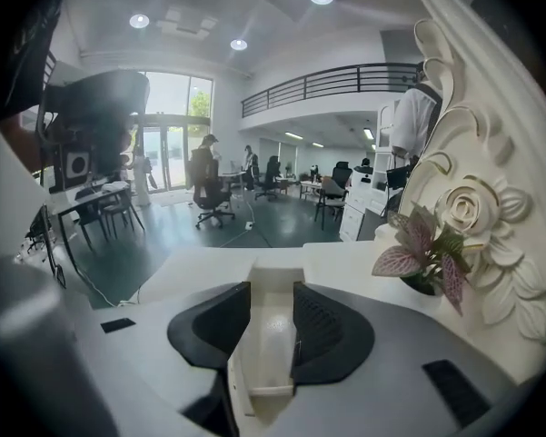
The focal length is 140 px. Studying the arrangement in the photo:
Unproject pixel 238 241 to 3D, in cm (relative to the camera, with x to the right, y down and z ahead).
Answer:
(-70.8, 46.8, 277.7)

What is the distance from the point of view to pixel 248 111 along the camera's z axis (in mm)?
6951

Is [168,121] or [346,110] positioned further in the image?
[168,121]

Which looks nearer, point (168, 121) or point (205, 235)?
point (205, 235)

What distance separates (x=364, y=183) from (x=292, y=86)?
5584mm

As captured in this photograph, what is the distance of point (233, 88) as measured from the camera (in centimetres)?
625.4

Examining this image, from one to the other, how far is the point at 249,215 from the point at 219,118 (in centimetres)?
678.9

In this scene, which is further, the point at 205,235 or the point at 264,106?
the point at 264,106

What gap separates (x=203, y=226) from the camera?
329.6cm

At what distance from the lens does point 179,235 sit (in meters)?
2.825

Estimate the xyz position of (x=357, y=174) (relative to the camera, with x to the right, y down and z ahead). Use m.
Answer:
(2.016, -1.033, 2.882)

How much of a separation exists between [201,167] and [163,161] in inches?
230.44

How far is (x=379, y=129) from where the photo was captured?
1831mm

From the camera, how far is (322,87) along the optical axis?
4089mm

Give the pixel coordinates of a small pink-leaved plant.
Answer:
(424, 253)

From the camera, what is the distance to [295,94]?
4.883 m

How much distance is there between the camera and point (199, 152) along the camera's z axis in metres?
2.546

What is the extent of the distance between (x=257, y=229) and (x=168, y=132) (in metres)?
7.496
